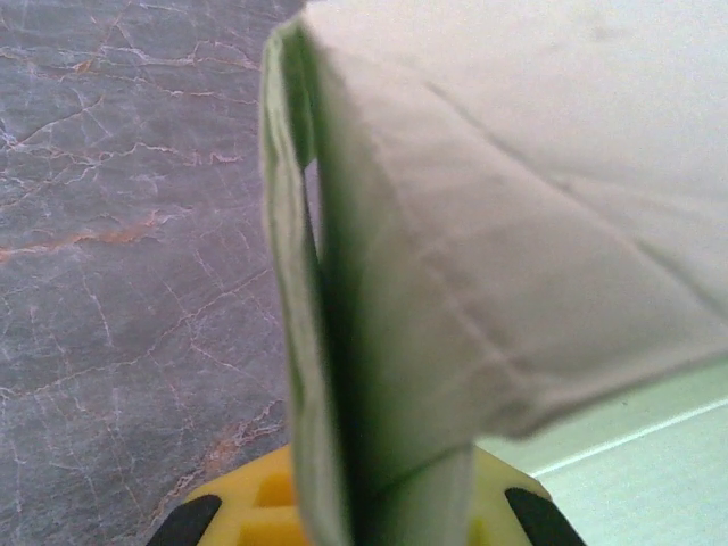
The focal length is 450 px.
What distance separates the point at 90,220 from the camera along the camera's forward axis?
185mm

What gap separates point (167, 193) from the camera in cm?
20.6

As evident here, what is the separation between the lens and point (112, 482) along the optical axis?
6.06 inches

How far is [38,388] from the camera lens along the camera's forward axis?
0.154 metres

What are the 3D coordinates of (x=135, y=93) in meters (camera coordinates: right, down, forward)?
(-0.109, -0.089, 0.218)

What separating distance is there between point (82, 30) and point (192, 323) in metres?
0.158

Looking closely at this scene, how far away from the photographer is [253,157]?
9.37 inches

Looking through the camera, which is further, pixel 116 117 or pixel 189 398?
pixel 116 117

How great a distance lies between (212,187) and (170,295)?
0.060 metres

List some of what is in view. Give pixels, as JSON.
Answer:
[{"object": "paper box", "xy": [456, 284]}]

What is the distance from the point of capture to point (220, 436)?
0.580 ft

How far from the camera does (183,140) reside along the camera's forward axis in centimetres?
22.1

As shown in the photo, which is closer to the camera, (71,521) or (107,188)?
(71,521)

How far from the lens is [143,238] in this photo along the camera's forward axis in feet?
0.633

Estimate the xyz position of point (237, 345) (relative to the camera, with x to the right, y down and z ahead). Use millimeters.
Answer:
(-53, 31, 195)

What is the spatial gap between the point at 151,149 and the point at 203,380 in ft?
0.367

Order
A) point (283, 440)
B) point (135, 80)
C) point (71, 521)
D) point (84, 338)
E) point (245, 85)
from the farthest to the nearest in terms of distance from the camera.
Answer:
point (245, 85) > point (135, 80) > point (283, 440) > point (84, 338) > point (71, 521)

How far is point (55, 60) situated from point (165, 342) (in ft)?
0.466
